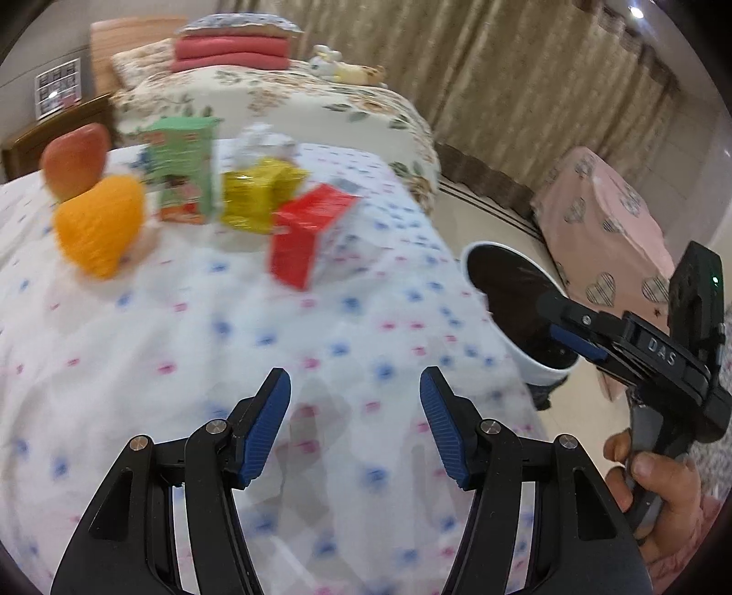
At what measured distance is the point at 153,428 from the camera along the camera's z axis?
0.329 ft

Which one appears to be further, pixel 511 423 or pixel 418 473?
pixel 511 423

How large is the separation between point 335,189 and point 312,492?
0.187 metres

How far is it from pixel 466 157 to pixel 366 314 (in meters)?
2.025

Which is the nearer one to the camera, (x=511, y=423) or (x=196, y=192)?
(x=511, y=423)

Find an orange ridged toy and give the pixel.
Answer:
(98,226)

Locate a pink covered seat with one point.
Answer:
(608, 229)

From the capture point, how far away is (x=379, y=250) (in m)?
0.231

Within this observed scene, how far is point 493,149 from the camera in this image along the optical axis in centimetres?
162.7

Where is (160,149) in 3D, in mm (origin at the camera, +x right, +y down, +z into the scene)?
(-138, -109, 147)

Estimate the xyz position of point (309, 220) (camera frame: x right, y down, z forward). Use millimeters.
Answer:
(-24, -45, 154)

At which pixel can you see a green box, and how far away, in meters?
(185, 170), 0.165 meters

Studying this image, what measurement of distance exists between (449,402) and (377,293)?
11.8 cm

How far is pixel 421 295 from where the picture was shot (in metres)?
0.211

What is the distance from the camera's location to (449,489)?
11.8cm

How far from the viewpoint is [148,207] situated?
200 millimetres

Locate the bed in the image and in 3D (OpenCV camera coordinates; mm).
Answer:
[228, 348], at (-67, 26, 142)

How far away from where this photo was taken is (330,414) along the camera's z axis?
0.134m

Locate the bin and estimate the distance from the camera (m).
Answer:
(544,368), 0.219 m

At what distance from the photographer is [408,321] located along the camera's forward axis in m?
0.191

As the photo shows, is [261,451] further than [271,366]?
No

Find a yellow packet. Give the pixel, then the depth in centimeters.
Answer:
(255, 197), 18.8 centimeters

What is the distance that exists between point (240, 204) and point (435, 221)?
4.250 ft
